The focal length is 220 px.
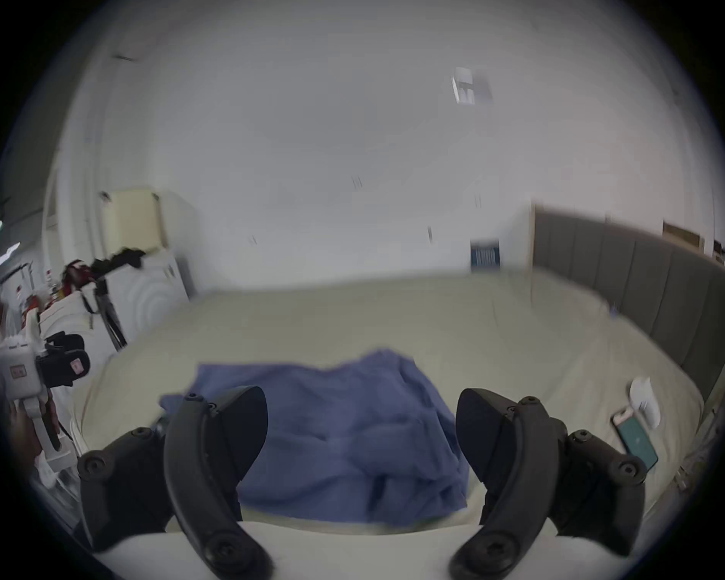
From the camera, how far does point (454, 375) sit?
40.5 cm

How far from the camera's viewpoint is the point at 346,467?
0.775ft

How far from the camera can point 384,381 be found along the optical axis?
14.56 inches

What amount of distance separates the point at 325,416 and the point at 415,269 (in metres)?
0.915

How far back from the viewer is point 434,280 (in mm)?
936

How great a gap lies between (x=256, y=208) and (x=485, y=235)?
1.257 m

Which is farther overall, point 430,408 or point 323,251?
point 323,251

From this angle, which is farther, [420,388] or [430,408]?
[420,388]

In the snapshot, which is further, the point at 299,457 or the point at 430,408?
the point at 430,408

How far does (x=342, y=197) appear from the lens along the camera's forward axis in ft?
3.339

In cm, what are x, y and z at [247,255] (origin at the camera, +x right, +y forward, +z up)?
(-68.4, 117.1, 20.5)

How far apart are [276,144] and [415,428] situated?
1284 mm

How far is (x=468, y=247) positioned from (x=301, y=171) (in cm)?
95.4

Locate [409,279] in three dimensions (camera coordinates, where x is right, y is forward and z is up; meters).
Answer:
(0.220, 0.995, 0.048)

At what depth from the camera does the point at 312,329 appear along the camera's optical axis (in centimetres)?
65.3

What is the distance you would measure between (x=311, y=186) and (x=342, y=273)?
19.12 inches

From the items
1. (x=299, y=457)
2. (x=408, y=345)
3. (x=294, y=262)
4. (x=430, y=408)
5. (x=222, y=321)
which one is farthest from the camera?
(x=294, y=262)

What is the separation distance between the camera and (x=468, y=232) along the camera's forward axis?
1.028m

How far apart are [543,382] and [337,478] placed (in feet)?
1.384

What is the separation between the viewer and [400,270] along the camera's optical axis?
3.710ft

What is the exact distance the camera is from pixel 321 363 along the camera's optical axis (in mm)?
501

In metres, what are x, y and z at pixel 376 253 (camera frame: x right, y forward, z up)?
(0.070, 1.109, 0.187)

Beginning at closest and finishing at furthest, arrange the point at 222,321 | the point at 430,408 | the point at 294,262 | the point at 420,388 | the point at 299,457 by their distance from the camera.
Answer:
the point at 299,457 → the point at 430,408 → the point at 420,388 → the point at 222,321 → the point at 294,262
